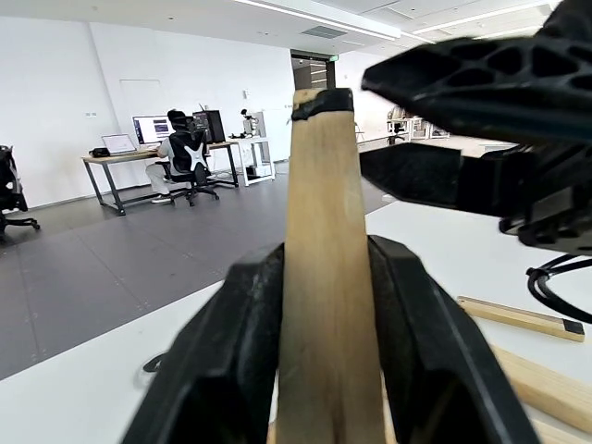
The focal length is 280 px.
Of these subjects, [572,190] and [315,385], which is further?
[572,190]

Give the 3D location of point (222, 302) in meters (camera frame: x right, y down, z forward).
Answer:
(-0.020, 0.015, 0.064)

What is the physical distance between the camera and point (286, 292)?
0.083 m

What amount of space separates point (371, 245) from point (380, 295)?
17 mm

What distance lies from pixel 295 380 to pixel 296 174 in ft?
0.216

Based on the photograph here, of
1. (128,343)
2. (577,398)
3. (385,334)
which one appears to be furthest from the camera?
(128,343)

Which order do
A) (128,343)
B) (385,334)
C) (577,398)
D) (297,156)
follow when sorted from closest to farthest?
(385,334)
(297,156)
(577,398)
(128,343)

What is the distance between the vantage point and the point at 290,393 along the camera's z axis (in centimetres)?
7.5

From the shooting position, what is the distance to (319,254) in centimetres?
8.6

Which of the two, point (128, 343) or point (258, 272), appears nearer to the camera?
point (258, 272)

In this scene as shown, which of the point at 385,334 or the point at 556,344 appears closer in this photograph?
the point at 385,334

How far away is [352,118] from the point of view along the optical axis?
10.6 cm

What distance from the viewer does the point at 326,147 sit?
101 mm

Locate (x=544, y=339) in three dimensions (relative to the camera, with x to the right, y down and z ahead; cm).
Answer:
(26.5, 11.8, 31.5)

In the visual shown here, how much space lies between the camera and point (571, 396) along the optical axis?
0.770 feet

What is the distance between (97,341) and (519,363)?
0.491 m

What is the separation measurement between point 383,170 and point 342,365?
9.4 cm

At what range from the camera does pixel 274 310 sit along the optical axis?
0.077 m

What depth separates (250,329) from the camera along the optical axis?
0.199 feet

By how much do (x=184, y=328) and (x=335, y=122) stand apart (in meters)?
0.084

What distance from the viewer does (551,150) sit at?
111mm

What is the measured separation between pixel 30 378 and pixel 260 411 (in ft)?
1.384

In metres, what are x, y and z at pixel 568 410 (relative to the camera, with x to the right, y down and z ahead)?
(0.217, 0.146, 0.229)
